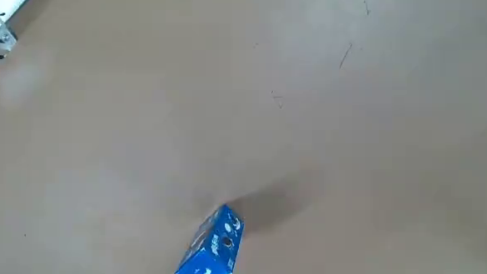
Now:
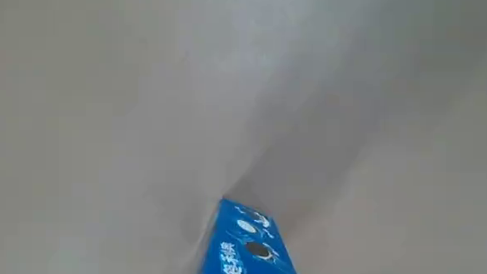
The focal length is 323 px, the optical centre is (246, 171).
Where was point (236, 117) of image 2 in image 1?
[246, 169]
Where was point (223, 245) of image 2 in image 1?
[214, 236]
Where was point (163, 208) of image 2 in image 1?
[194, 196]
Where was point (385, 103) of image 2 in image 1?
[321, 193]
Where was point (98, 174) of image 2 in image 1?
[169, 167]
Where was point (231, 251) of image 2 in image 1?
[216, 239]
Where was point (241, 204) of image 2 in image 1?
[232, 211]
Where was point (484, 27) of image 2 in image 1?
[385, 178]
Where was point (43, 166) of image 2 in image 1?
[144, 152]
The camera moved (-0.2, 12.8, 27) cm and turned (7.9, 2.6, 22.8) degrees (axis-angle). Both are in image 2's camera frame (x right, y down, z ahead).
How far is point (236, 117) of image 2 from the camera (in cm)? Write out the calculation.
Same point in image 1: (246, 169)
Lens distortion: small
Corrected for the turn = (246, 169) rotated by (-7.9, -2.6, -22.8) degrees = (240, 216)
Shift in y = 216 − 117 = 99 px
Pixels from centre = 216 − 171 = 45 px
Depth = (focal length × move down − pixels from centre × move ahead) ÷ shift = (323 × 12.8 − 45 × 27) ÷ 99 = (4134.4 − 1215) ÷ 99 = 2919.4 ÷ 99 = 29.5 cm
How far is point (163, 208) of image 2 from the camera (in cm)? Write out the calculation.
Same point in image 1: (194, 196)
Lens distortion: small
Corrected for the turn = (194, 196) rotated by (-7.9, -2.6, -22.8) degrees = (201, 263)
Shift in y = 263 − 208 = 55 px
Pixels from centre = 263 − 171 = 92 px
Depth = (focal length × move down − pixels from centre × move ahead) ÷ shift = (323 × 12.8 − 92 × 27) ÷ 55 = (4134.4 − 2484) ÷ 55 = 1650.4 ÷ 55 = 30.0 cm
